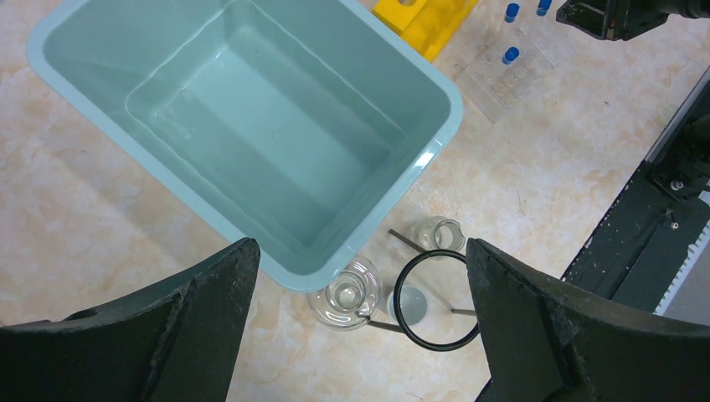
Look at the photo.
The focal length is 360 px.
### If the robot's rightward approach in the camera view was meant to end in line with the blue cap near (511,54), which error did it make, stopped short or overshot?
stopped short

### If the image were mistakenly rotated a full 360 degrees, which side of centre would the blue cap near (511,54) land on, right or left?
right

